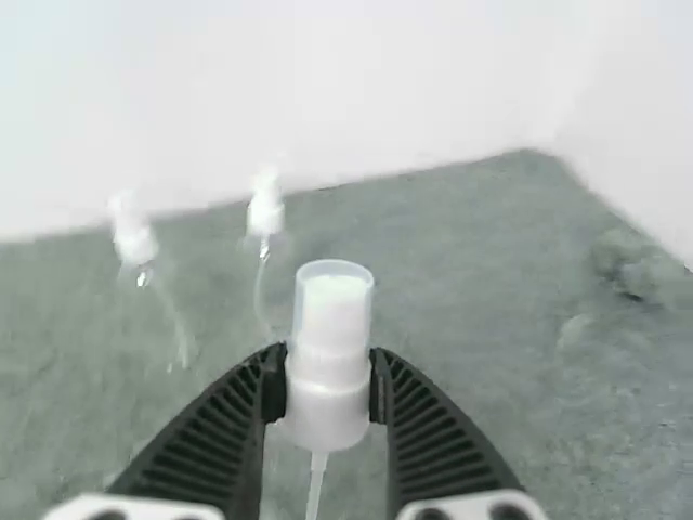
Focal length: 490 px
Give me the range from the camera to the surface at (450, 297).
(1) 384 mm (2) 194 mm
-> 1
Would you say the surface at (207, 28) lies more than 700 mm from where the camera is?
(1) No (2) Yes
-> 1
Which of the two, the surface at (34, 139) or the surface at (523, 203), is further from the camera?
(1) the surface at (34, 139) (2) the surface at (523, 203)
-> 2
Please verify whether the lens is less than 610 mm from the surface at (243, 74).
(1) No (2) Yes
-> 2
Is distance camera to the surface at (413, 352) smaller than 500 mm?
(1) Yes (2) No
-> 1
